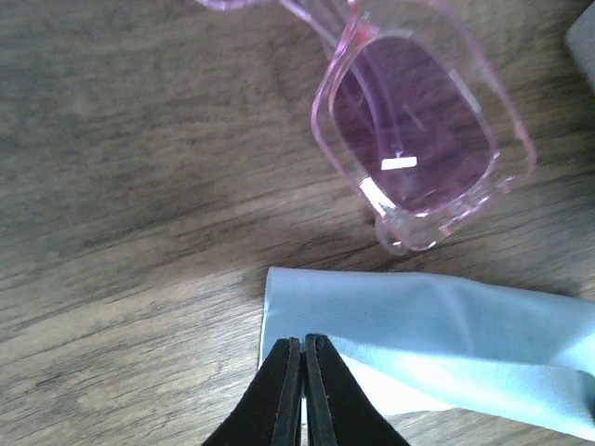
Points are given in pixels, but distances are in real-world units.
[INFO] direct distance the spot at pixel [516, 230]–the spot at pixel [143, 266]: 0.137 m
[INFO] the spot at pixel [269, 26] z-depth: 0.106 m
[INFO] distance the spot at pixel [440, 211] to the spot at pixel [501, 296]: 0.048 m
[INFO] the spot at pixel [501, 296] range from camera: 0.132 m
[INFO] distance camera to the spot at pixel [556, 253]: 0.149 m
